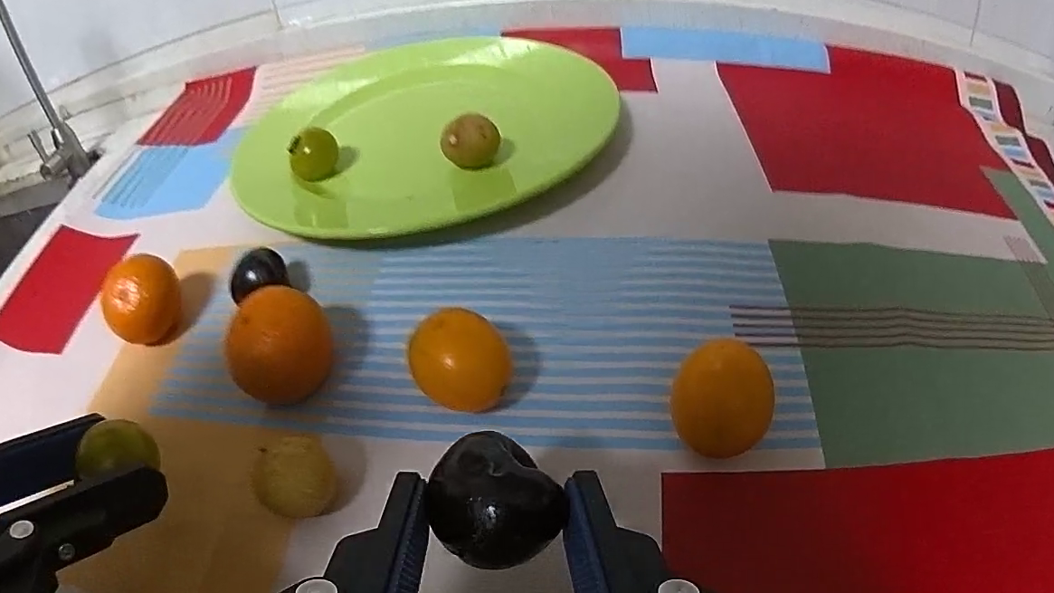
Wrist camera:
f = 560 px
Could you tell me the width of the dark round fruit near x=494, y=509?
0.027 m
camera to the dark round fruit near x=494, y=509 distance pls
0.101 m
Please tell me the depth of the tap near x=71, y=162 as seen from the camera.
0.388 m
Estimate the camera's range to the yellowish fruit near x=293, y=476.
0.148 m
